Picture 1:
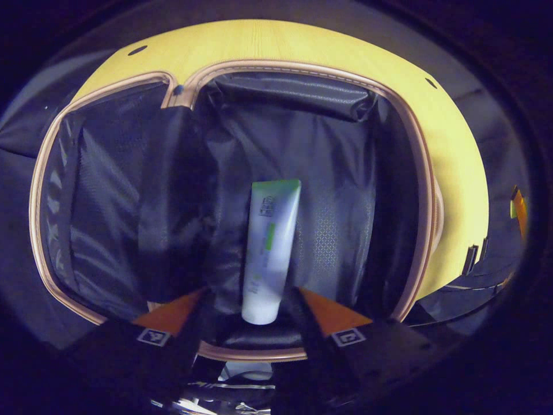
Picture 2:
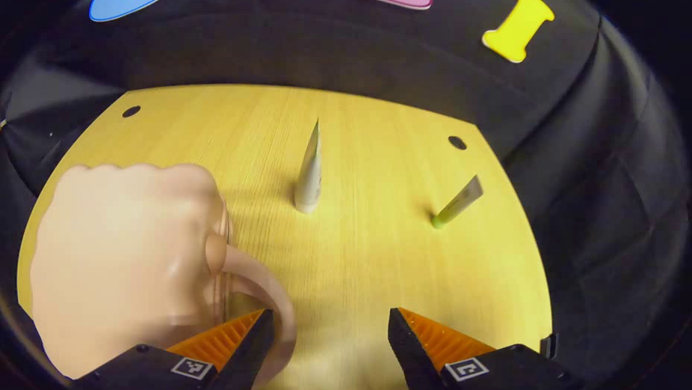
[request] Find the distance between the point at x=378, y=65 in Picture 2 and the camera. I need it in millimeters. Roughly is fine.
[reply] About 483 millimetres from the camera.
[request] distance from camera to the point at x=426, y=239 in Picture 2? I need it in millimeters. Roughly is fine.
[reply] 363 millimetres.
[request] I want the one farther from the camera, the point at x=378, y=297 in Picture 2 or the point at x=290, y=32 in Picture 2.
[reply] It's the point at x=290, y=32 in Picture 2.
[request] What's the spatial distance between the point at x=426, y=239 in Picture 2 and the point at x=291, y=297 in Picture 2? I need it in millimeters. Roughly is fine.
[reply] Around 226 millimetres, point to point.
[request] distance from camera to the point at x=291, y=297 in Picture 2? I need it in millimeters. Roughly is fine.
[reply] It's 266 millimetres away.
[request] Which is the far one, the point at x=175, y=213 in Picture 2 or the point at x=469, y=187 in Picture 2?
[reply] The point at x=469, y=187 in Picture 2, it's more distant.
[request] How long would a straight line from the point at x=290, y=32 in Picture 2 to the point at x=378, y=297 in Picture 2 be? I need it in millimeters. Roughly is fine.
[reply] Best guess: 577 millimetres.
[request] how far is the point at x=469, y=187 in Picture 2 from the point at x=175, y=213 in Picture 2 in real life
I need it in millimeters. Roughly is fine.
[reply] My estimate is 351 millimetres.
